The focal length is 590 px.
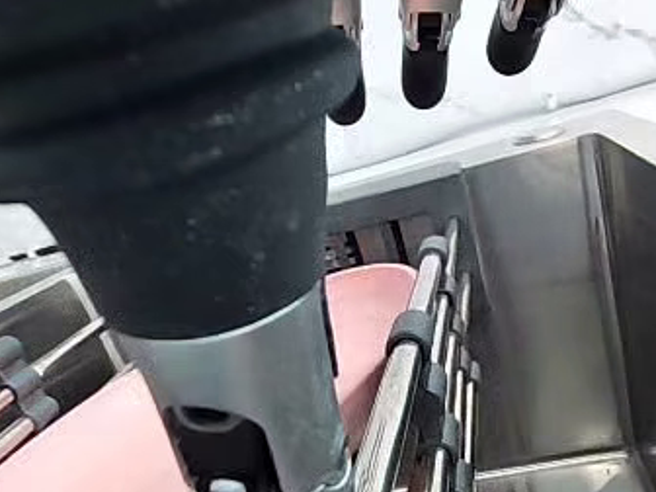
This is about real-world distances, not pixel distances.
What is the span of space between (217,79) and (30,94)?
0.54 inches

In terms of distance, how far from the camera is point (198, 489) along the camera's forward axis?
0.230ft

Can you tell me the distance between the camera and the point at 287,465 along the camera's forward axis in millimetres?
70

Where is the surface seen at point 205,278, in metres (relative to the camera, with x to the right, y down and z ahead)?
(-0.011, 0.003, 0.055)

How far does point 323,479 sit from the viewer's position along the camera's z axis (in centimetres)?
7.4

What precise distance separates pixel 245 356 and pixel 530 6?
0.147m

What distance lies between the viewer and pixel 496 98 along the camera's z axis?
45.4cm

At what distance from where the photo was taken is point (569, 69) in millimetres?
435

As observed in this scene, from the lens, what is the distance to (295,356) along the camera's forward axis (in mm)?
63

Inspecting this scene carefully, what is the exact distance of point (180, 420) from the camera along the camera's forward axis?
0.065 meters

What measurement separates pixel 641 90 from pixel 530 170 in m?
0.168

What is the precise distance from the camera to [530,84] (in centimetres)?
44.4

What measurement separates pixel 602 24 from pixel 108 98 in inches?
17.89

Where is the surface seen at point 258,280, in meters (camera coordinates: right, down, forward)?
(-0.007, 0.003, 0.056)

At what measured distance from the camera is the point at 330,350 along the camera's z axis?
7.0cm

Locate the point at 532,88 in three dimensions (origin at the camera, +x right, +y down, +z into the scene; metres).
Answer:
(0.152, -0.116, 0.444)
